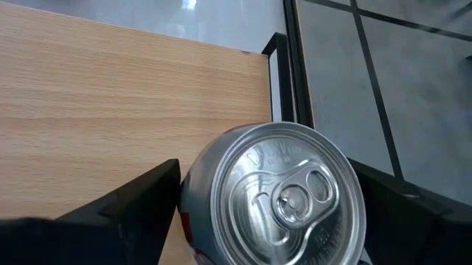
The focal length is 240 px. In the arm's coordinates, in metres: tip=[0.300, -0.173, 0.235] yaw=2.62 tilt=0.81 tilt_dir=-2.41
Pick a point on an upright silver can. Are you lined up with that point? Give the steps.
Upright silver can: pixel (276, 195)
Where the gripper would land if it went straight down: (258, 171)
Error right in the image ≈ -0.005 m (measured in the arm's xy plane; from this camera angle, the point appears right of the landing spot)
Error up in the image ≈ -0.015 m
Image right, in the arm's axes = (cos(yaw), sin(yaw)) = (cos(2.62), sin(2.62)) = (-0.867, 0.498)
Image up, in the arm's axes = (-sin(yaw), cos(yaw)) = (-0.498, -0.867)
Move = error right × image right + error up × image up = -0.005 × (-0.867, 0.498) + (-0.015) × (-0.498, -0.867) = (0.012, 0.011) m
Goal = tip + move = (0.300, -0.173) + (0.012, 0.011) = (0.312, -0.162) m
Distance to move = √(0.012² + 0.011²) = 0.016 m
Lined up (within 0.02 m)? 0.016 < 0.02, so yes
